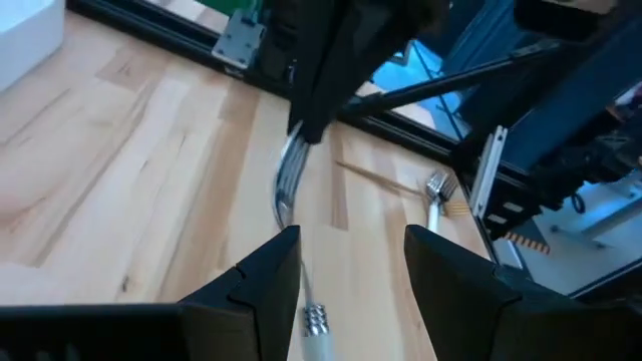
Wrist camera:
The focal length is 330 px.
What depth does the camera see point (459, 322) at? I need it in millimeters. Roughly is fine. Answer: 72
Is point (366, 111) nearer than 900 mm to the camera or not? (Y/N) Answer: Y
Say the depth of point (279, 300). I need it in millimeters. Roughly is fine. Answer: 75
